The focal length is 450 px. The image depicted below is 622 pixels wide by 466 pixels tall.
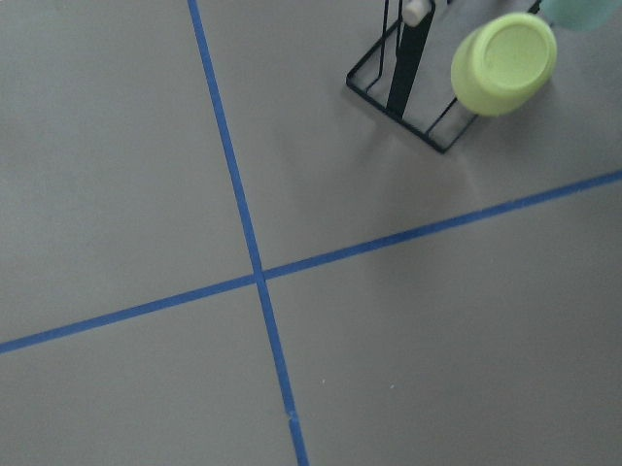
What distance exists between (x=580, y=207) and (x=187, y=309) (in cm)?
41.1

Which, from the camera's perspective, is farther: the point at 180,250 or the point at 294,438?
the point at 180,250

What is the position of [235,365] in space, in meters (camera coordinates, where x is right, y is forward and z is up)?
(-0.074, 0.441, -0.127)

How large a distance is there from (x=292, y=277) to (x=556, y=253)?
26.4 cm

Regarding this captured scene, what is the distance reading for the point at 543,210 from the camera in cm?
45.8

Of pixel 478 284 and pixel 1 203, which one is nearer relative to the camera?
pixel 478 284

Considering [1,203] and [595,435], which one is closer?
[595,435]

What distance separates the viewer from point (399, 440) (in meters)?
0.423

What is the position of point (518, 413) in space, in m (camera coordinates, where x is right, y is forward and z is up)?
(0.194, 0.423, -0.167)

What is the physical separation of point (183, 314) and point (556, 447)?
1.232 feet

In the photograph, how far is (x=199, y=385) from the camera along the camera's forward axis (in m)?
0.439

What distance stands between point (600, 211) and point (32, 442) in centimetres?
60.6

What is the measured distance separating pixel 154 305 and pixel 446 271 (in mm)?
296

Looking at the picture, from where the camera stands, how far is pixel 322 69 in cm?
49.6

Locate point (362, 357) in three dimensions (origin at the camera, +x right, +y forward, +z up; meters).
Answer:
(0.050, 0.438, -0.118)

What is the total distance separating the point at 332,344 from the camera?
1.449 feet

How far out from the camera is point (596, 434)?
41.6 cm

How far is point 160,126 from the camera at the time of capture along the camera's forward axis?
1.620 ft

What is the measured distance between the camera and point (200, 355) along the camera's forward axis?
445 millimetres

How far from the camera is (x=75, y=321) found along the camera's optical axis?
45.7 centimetres

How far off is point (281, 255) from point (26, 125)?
0.322 m
